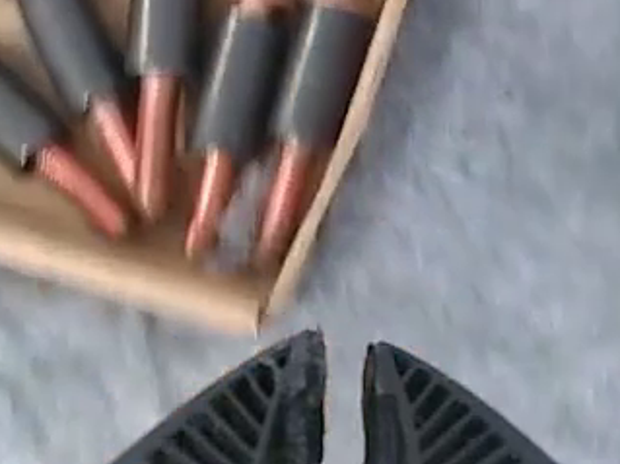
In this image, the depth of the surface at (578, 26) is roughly 219 mm.
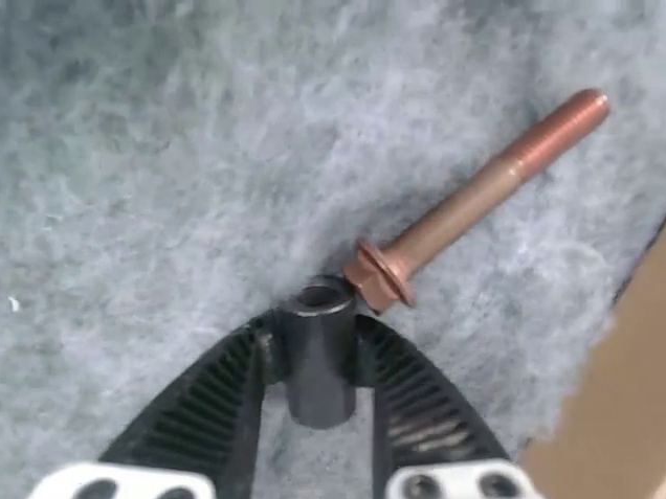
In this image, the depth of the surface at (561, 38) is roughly 127 mm.
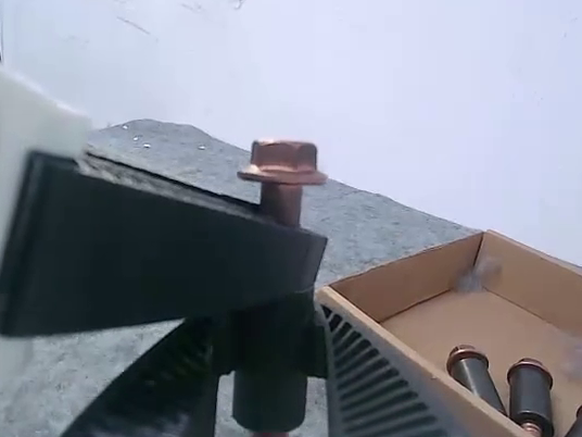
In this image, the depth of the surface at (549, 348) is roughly 289 mm.
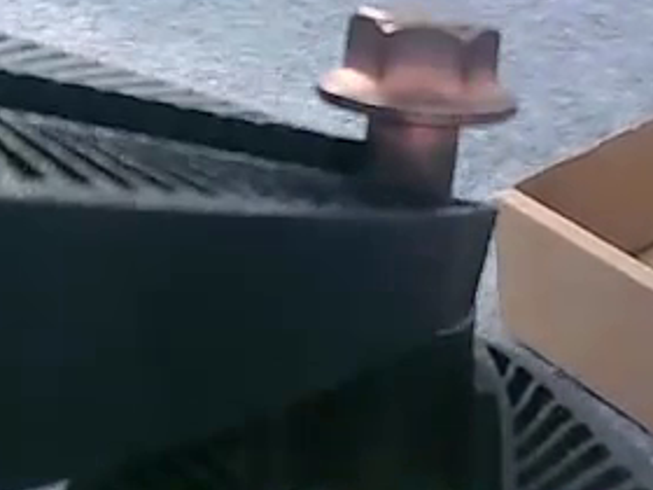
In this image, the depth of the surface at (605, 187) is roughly 270 mm.
